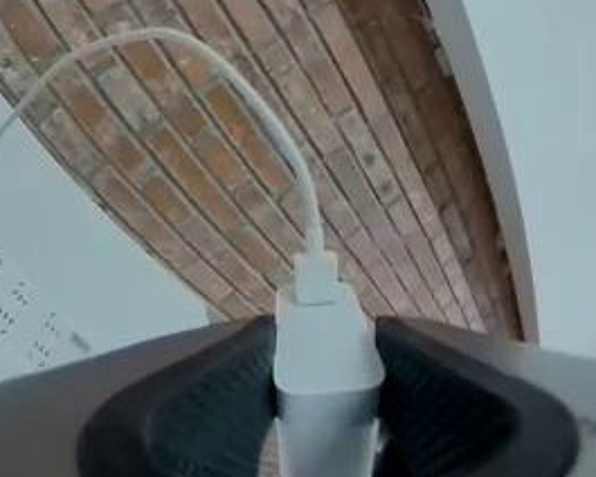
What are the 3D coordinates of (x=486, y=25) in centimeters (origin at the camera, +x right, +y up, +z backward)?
(31.6, 34.0, -43.6)

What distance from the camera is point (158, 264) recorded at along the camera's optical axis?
0.64 meters

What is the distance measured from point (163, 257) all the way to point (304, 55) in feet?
1.50

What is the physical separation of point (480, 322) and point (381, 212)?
73.7cm

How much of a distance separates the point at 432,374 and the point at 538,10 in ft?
2.33

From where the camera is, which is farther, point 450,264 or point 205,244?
point 450,264

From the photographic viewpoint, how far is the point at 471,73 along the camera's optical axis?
52.1 centimetres

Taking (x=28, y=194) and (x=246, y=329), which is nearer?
(x=246, y=329)

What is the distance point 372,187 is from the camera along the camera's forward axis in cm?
70.6

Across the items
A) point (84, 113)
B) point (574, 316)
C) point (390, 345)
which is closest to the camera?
point (390, 345)

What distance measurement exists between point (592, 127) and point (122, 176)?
1074 mm

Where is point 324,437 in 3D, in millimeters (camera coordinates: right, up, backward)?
(7, -60, -100)

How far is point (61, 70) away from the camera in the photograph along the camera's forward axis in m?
0.43

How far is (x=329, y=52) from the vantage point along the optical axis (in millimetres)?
530

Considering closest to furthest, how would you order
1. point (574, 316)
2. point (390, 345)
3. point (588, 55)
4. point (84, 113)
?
point (390, 345) < point (84, 113) < point (588, 55) < point (574, 316)

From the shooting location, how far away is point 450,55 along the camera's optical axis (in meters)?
0.54

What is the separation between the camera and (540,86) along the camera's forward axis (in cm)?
53.7

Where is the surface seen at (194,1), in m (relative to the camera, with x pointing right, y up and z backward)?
(-0.168, 0.353, -0.428)

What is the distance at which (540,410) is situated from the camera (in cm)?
4.9

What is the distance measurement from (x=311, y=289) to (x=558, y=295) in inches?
51.14

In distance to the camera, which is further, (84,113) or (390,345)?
(84,113)

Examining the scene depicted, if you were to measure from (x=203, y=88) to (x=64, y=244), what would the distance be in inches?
12.27

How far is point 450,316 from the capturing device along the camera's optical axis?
1.07 m
